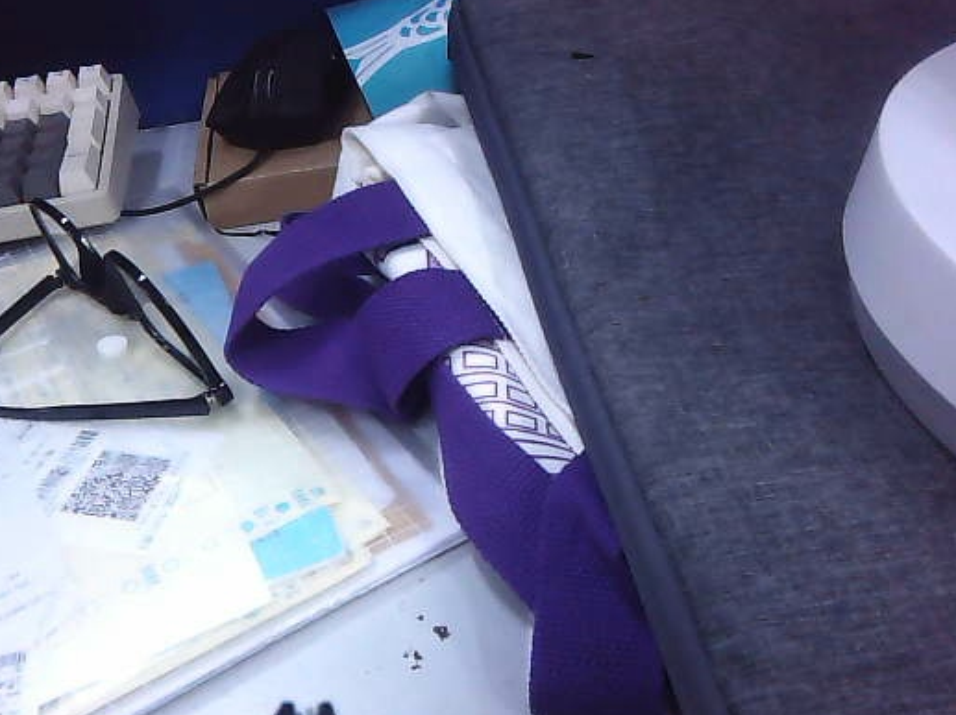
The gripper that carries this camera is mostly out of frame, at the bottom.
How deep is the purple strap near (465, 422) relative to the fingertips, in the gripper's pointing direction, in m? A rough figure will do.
0.15 m forward.
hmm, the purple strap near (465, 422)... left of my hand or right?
Easy: right.
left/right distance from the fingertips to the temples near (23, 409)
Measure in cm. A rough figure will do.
Close to 13 cm left.
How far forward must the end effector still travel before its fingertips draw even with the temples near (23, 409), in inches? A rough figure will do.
The temples near (23, 409): 8 in.
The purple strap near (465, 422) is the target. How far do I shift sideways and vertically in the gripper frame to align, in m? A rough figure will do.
It's 0.03 m right and 0.06 m down.
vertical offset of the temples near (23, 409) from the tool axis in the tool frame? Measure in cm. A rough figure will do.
Move 10 cm down.
